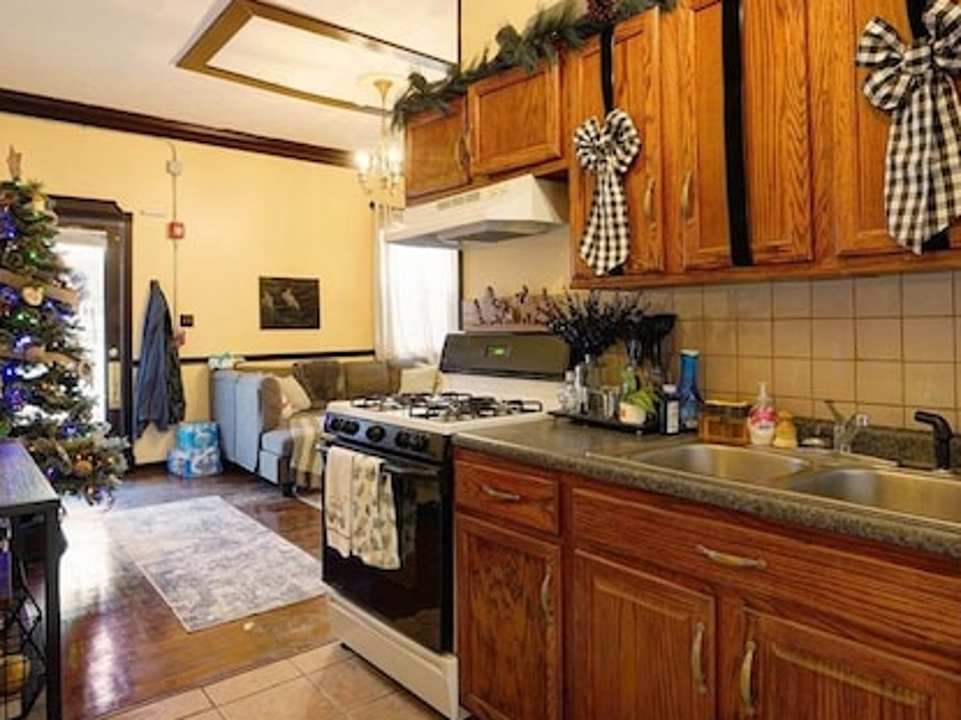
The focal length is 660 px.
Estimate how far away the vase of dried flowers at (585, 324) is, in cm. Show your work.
Edge pixels: (539, 312), (644, 312)
Physical size ≈ 37.1 cm
Size in the image = 644 − 539 = 105 px
Distance from the camera = focal length × physical size / size in the image = 660 × 37.1 / 105 = 233.2 cm
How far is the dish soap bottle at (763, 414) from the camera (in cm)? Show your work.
Edge pixels: (763, 382), (760, 446)
Physical size ≈ 18.4 cm
Size in the image = √((763 − 760)² + (446 − 382)²) = 64 px
Distance from the camera = focal length × physical size / size in the image = 660 × 18.4 / 64 = 189.7 cm
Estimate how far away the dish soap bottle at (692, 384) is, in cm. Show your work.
Edge pixels: (687, 349), (692, 429)
Physical size ≈ 25.1 cm
Size in the image = √((692 − 687)² + (429 − 349)²) = 80 px
Distance from the camera = focal length × physical size / size in the image = 660 × 25.1 / 80 = 207.1 cm
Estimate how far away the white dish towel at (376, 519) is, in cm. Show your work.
Edge pixels: (369, 456), (378, 568)
Physical size ≈ 38.2 cm
Size in the image = √((378 − 369)² + (568 − 456)²) = 112 px
Distance from the camera = focal length × physical size / size in the image = 660 × 38.2 / 112 = 225.1 cm
